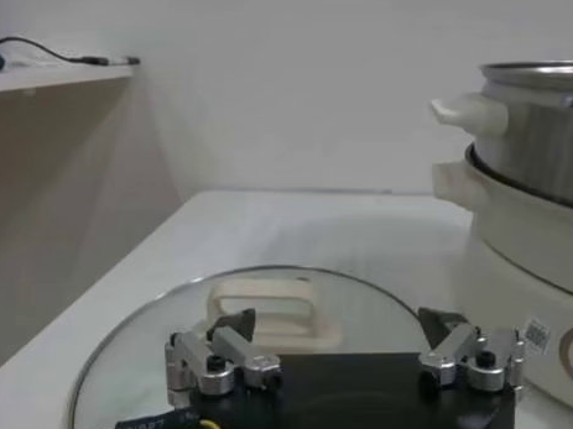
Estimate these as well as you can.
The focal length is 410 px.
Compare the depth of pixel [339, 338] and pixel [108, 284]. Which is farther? Pixel [108, 284].
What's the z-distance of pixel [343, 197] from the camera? ~26.5 in.
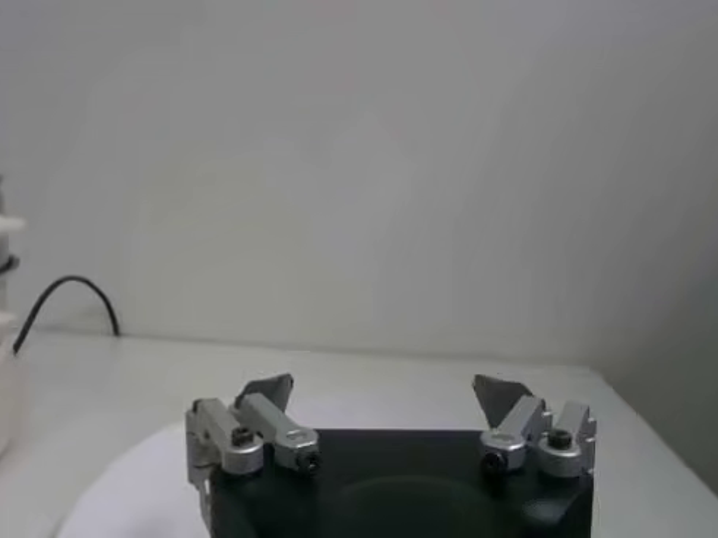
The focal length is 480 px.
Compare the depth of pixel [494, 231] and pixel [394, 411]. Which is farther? Pixel [494, 231].
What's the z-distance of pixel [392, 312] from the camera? ~24.2 in.
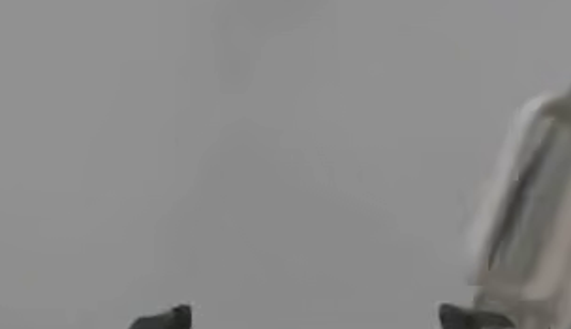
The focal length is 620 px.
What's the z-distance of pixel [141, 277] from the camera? ~23.5 in.
